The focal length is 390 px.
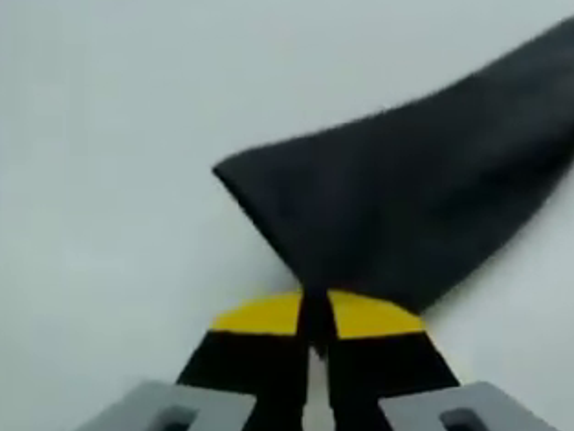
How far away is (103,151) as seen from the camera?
0.245 metres

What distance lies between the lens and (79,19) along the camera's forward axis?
1.318 ft

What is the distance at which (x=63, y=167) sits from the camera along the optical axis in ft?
0.793

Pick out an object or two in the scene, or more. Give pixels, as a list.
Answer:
- grey sleeve (444, 184)

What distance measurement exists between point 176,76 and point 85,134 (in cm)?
8.6

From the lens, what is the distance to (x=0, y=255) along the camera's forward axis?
0.665ft

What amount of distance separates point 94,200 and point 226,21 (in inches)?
8.13

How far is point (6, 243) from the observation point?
0.681ft

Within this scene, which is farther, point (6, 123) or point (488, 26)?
point (6, 123)

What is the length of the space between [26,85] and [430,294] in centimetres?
40.9

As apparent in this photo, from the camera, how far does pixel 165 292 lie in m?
0.179

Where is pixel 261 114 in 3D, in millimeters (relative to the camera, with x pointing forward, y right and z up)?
(238, -16, 63)

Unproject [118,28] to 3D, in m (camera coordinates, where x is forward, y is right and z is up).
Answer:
(0.358, -0.187, 0.192)

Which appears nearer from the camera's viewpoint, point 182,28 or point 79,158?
point 79,158

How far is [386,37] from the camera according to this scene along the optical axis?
0.264 metres

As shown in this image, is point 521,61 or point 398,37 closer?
point 521,61

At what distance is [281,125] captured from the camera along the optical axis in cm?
22.8

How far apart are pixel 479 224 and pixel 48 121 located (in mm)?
319
